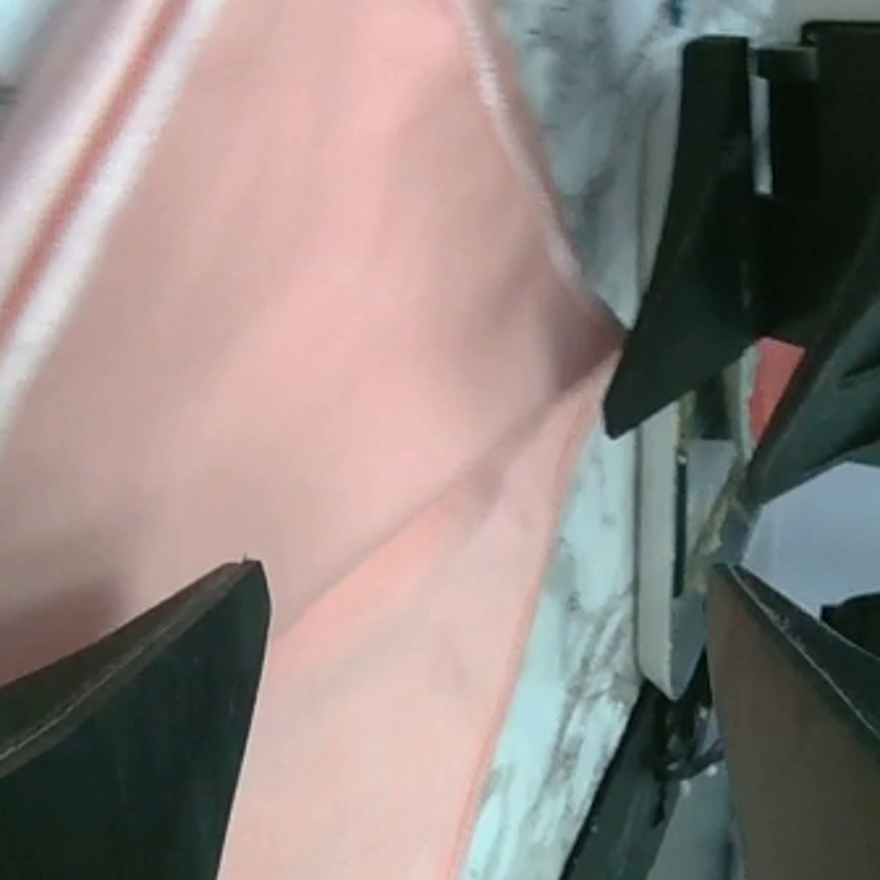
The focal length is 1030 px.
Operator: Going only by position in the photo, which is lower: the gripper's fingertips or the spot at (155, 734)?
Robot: The spot at (155, 734)
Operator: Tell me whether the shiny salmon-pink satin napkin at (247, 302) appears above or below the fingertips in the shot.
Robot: Above
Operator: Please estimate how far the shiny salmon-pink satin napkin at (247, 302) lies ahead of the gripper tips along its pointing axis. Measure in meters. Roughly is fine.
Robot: About 0.06m
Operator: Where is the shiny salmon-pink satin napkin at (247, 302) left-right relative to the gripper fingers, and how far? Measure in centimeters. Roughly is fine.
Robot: 4cm left
